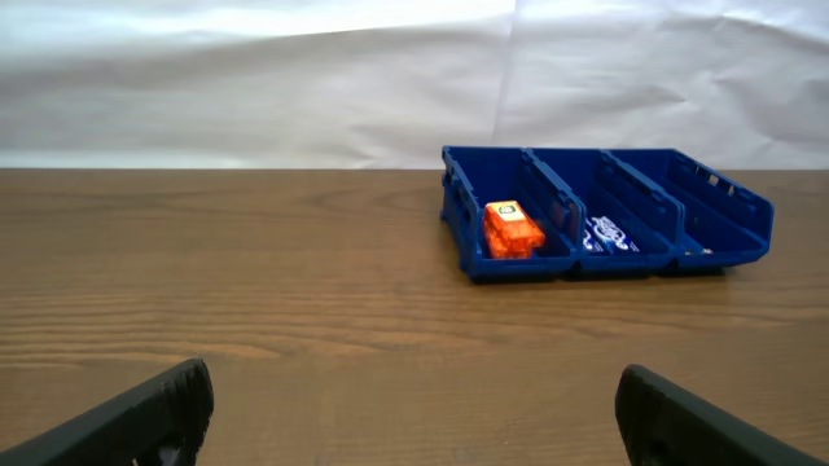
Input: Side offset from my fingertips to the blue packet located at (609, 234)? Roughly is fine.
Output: Right by 18 centimeters.
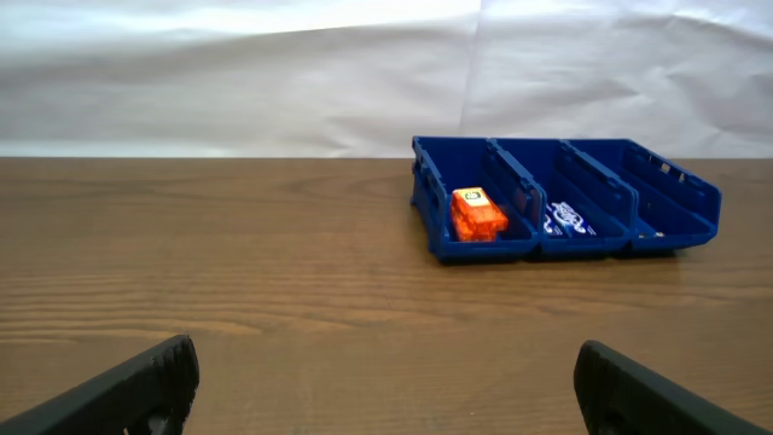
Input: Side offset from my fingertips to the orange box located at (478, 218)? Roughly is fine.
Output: Right by 8 centimeters.
